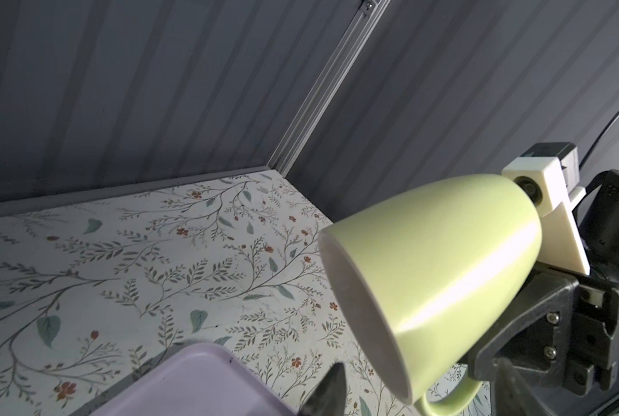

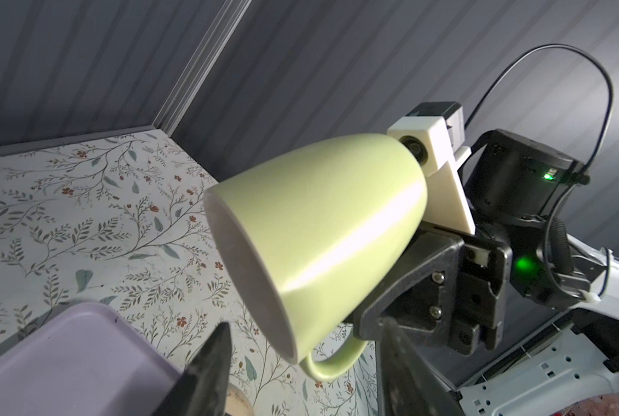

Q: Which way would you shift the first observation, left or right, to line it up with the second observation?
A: Left
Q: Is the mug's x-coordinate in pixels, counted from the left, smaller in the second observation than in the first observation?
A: Yes
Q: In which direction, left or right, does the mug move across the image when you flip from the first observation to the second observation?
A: Left
